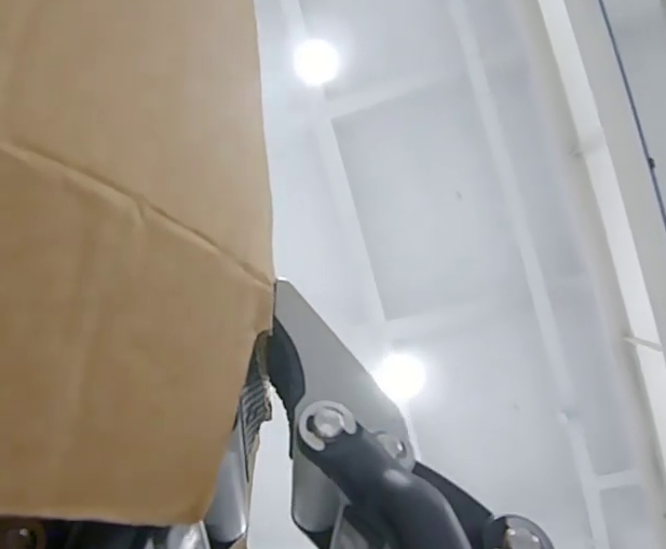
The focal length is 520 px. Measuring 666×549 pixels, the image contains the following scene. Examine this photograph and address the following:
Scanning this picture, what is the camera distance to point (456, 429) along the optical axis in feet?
17.157

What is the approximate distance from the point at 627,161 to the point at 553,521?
3394 millimetres

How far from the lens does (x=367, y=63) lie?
5064 mm

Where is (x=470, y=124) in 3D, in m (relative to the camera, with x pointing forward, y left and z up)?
(5.180, -1.308, 1.439)

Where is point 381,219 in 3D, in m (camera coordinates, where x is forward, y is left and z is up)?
(5.281, -0.478, 0.546)

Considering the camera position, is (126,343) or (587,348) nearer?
(126,343)

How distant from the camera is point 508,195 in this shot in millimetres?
5192

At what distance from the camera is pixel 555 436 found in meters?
5.174

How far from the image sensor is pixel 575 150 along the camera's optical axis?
5022mm

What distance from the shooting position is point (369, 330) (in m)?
5.367

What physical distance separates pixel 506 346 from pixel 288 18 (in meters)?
3.789

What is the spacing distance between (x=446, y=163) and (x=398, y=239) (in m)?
0.863

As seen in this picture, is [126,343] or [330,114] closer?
[126,343]

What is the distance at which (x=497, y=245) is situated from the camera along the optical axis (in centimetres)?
525.8

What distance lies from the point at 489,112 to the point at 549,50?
29.00 inches

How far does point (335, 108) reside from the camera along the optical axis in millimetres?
5107

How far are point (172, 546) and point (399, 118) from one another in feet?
17.619

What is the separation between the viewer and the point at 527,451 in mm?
5192

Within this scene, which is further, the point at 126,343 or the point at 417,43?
the point at 417,43

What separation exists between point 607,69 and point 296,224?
9.625 feet

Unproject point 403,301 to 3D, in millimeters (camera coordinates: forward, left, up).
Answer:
(5349, -703, -276)
